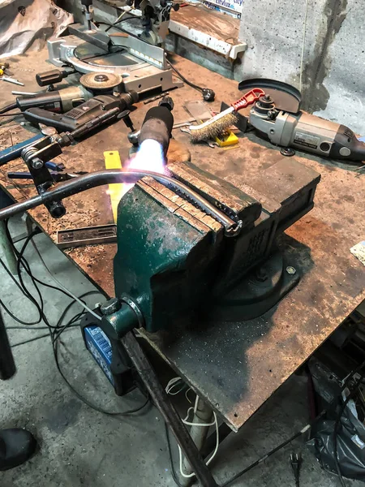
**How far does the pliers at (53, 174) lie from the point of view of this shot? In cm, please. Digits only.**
121.5

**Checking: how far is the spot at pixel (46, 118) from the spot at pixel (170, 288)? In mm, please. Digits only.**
655

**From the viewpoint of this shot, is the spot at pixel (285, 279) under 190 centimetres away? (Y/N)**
Y

